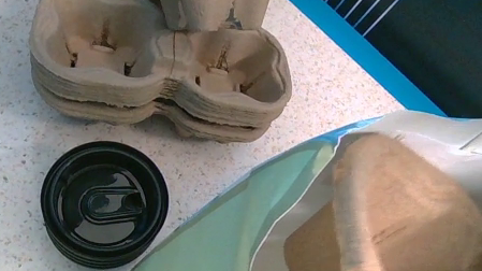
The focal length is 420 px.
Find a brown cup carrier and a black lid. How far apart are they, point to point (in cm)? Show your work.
Brown cup carrier: pixel (172, 43), depth: about 34.1 cm
Black lid: pixel (105, 194), depth: about 32.0 cm
Offset across the image: about 13.1 cm
Depth offset = 34.1 - 32.0 = 2.1 cm
Distance = sqrt(offset across the image^2 + depth offset^2) = sqrt(13.1^2 + 2.1^2) = 13.3 cm
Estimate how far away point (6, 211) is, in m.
0.327
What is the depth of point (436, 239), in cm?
15.6
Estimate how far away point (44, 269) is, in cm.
31.9
